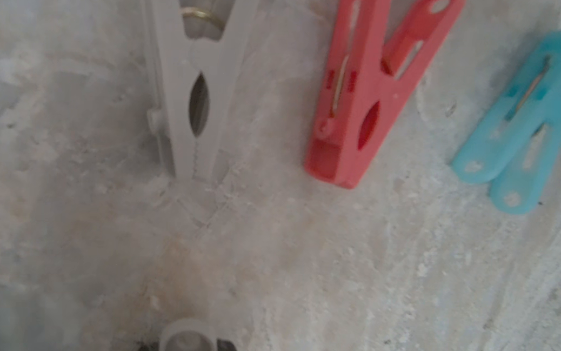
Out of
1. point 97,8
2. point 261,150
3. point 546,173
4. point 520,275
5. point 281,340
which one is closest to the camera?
point 97,8

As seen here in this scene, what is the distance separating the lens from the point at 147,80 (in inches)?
2.94

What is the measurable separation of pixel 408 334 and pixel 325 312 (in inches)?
1.70

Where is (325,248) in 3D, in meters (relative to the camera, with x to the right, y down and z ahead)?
(0.012, 0.020, 0.119)

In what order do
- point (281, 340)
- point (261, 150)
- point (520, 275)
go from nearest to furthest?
point (261, 150) → point (281, 340) → point (520, 275)

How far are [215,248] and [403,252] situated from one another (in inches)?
2.78

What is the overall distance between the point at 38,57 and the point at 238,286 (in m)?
0.07

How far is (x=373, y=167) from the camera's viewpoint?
12.0cm

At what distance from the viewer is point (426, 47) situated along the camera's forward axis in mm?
101

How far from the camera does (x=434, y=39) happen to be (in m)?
0.10

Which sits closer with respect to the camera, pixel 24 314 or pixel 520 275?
pixel 24 314

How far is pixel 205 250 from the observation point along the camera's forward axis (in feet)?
0.31

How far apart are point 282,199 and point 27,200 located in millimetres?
65

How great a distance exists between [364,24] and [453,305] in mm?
117

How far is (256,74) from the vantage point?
0.294 ft

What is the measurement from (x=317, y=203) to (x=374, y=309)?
0.158 ft

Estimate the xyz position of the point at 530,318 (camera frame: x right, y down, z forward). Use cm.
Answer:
(10.5, 5.7, 19.9)

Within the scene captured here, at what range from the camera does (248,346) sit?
113 mm

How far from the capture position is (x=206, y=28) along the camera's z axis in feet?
0.25

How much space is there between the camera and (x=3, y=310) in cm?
7.0

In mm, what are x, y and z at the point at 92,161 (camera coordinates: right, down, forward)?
(-41, -3, 73)

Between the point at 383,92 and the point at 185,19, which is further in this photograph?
the point at 383,92

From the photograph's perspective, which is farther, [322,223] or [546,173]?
[546,173]
